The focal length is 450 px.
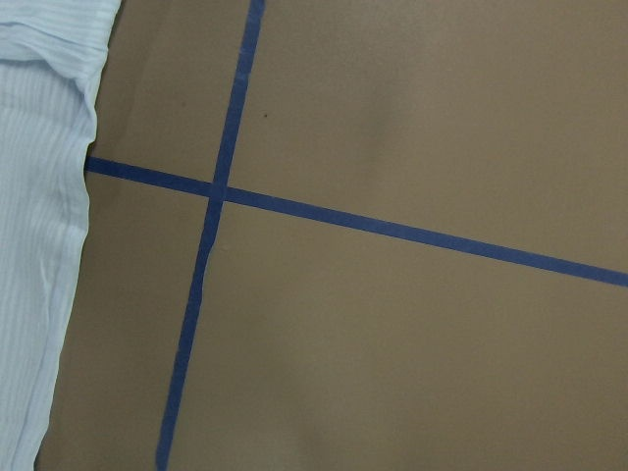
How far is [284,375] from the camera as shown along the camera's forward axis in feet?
1.059

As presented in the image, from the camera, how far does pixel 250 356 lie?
32.0cm

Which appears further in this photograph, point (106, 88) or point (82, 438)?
point (82, 438)

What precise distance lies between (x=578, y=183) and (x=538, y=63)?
0.297 feet

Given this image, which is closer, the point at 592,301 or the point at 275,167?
the point at 275,167

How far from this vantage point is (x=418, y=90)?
311mm

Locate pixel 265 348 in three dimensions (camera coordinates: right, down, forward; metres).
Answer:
(-0.035, 0.081, 0.320)

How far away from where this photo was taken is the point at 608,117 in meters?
0.324

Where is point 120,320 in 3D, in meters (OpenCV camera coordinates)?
(-0.133, 0.059, 0.310)

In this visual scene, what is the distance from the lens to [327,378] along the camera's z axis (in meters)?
0.326

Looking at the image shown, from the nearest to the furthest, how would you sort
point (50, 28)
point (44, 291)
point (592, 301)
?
point (50, 28) → point (44, 291) → point (592, 301)

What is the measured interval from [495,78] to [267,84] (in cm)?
15.7

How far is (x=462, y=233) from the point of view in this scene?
1.061 ft

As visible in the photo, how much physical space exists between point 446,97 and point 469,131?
29 mm

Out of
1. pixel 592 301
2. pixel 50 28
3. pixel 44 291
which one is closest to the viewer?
pixel 50 28

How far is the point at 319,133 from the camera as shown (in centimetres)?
30.9

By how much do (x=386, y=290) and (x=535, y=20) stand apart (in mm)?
215

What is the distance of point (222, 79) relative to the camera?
301 mm

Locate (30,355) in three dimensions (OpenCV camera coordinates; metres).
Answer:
(-0.193, 0.083, 0.307)

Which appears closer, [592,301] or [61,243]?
[61,243]

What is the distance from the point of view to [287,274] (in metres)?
0.316

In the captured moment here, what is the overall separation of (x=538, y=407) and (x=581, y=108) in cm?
22.3

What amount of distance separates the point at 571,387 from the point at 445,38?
0.273 m
